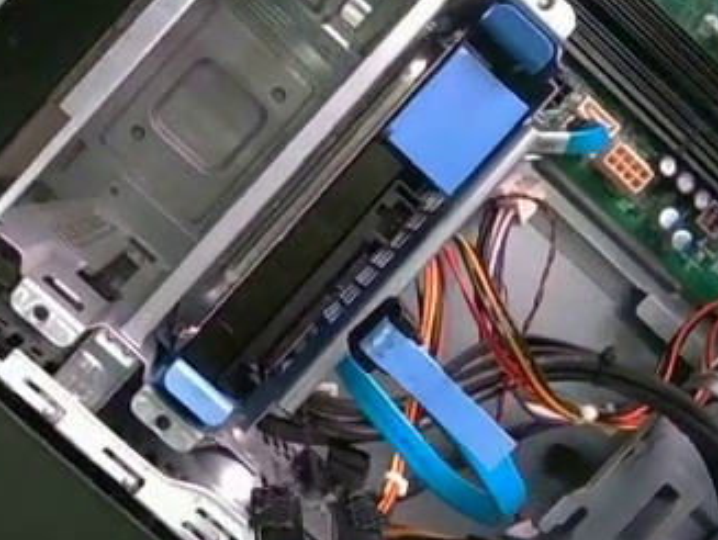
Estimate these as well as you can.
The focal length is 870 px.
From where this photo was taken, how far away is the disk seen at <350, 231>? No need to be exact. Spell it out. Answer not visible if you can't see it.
One hundred ninety-nine millimetres.

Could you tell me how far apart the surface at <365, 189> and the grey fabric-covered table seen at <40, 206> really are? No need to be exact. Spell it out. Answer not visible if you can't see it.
not visible

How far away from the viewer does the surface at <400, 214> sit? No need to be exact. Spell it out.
Two hundred one millimetres.

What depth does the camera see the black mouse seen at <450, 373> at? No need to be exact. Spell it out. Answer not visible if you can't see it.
not visible

